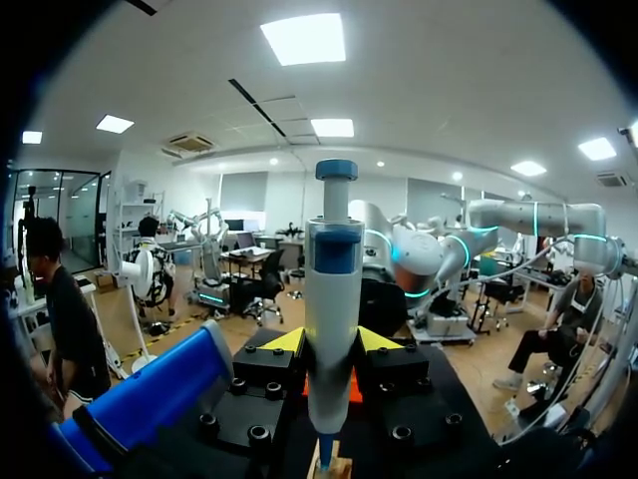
Can you see whether point (466,109) or point (407,173) is farther from the camera?
Answer:
point (407,173)
Check which of point (392,191) and point (194,121) is farther from the camera.
Answer:
point (392,191)
From this vantage point, how far off is point (265,252)?
Answer:
about 2.53 m
What's the distance to point (231,96) from the camera position?
Answer:
about 1.78 m
Depth estimate for point (159,237), please.
Answer:
about 3.09 m
Distance between point (466,109) and point (231,96) please
Answer:
about 2.68 m
